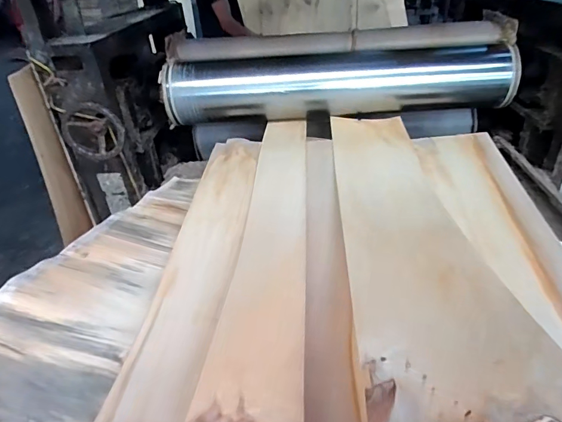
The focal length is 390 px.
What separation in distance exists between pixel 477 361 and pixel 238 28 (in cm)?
217.4

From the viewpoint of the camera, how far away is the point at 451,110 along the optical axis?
1411 mm

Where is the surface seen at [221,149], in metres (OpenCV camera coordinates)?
(-0.173, -0.180, 1.153)

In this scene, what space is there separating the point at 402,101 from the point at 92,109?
913 mm

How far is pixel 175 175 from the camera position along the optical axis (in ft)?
4.13

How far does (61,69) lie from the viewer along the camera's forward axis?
3.404ft

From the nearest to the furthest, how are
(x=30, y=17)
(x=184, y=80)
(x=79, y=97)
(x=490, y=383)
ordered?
(x=490, y=383) → (x=30, y=17) → (x=79, y=97) → (x=184, y=80)

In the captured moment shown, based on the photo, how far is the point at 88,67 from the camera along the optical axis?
104.3 cm

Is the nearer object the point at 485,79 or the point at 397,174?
the point at 397,174

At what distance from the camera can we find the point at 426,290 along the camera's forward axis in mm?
596

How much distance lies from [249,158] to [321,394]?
2.273 feet

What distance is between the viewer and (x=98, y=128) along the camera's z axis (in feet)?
3.59

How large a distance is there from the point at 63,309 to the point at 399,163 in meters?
0.83

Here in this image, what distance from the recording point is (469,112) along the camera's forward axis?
1393 millimetres

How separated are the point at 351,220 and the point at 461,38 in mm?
764

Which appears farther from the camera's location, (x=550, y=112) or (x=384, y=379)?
(x=550, y=112)

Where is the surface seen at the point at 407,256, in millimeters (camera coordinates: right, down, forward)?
(230, 83, 693)

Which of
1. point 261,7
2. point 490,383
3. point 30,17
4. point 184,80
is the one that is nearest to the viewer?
point 490,383

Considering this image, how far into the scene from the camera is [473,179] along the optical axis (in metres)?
0.94

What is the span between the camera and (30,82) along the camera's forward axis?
1041 mm

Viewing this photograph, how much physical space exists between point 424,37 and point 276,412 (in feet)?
3.77

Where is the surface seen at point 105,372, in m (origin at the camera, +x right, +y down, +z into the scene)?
(-0.300, 0.276, 0.685)

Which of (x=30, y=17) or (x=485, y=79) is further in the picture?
(x=485, y=79)
